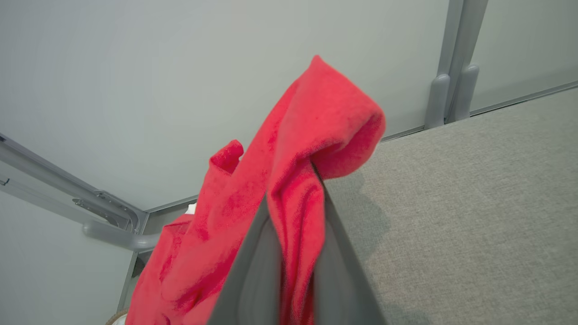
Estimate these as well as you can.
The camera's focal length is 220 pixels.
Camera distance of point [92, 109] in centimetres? 46.2
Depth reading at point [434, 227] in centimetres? 20.3
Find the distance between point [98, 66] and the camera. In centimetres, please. 39.4
